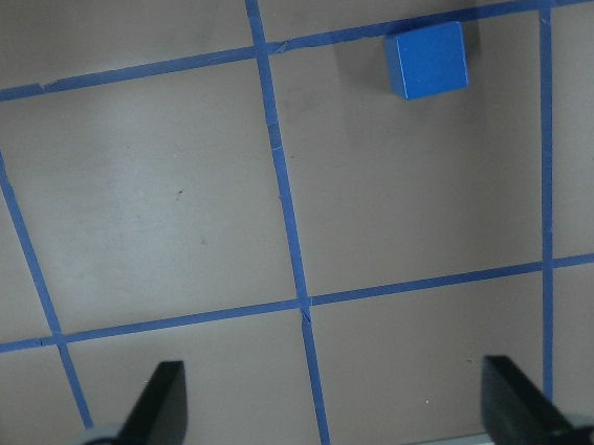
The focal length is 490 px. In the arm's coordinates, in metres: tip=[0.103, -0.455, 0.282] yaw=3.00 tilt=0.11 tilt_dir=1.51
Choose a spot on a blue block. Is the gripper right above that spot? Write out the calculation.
Blue block: pixel (425, 57)
Going straight down, the gripper lands at: (305, 186)
Error right in the picture: about 0.091 m
Error up in the picture: about 0.109 m
Picture right, in the arm's axes = (cos(yaw), sin(yaw)) = (cos(3.00), sin(3.00)) = (-0.990, 0.141)
Picture up, in the arm's axes = (-sin(yaw), cos(yaw)) = (-0.141, -0.990)
Move = error right * picture right + error up * picture up = 0.091 * (-0.990, 0.141) + 0.109 * (-0.141, -0.990) = (-0.105, -0.095) m
Goal = tip + move = (0.103, -0.455) + (-0.105, -0.095) = (-0.002, -0.550) m
Length of the move = sqrt((-0.105)^2 + (-0.095)^2) = 0.142 m
Lined up (within 0.02 m)? 0.142 >= 0.02, so no
